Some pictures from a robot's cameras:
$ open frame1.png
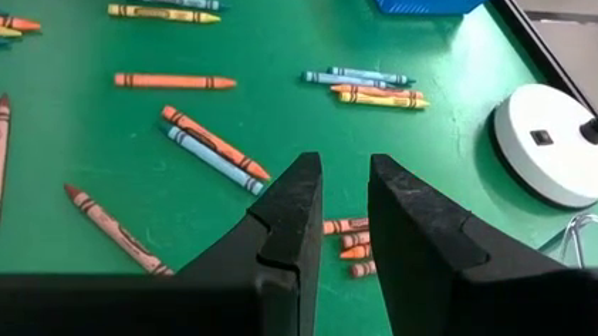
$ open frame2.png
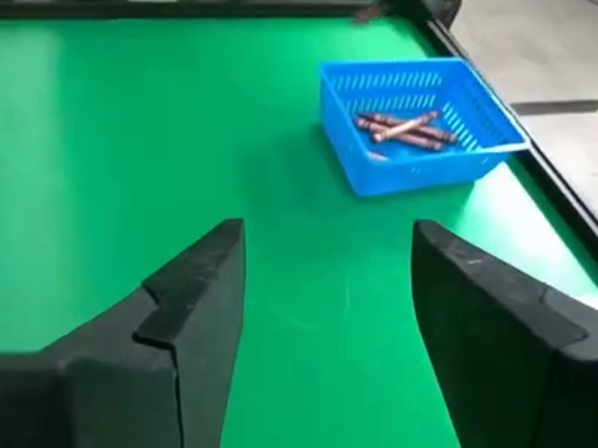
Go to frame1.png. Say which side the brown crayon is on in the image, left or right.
left
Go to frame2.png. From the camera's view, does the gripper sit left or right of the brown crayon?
left
